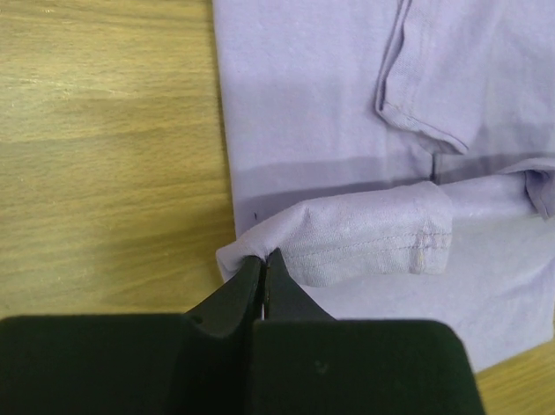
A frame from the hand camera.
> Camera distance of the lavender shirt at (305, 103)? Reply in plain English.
In camera coordinates, the lavender shirt at (305, 103) has a depth of 17.4 cm.
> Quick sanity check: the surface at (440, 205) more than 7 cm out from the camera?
Yes
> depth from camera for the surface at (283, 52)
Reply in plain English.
Relative to the camera, the surface at (283, 52) sits at a depth of 16.5 cm.
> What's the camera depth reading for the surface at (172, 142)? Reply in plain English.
The distance between the lens and the surface at (172, 142) is 16.0 cm.
